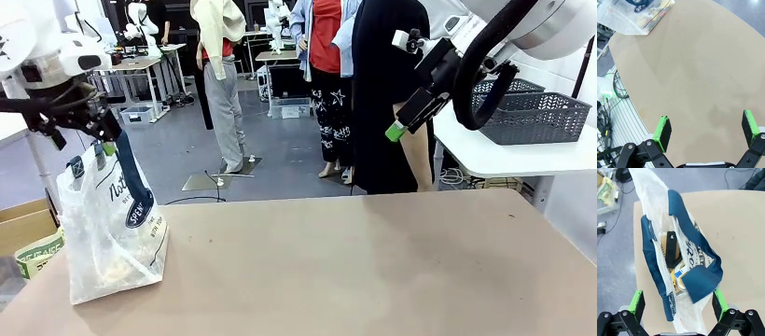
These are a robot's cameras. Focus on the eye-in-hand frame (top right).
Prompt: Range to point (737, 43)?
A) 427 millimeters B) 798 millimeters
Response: A

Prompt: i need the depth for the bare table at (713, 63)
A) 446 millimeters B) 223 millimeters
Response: A

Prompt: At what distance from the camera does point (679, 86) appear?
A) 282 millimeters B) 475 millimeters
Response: B

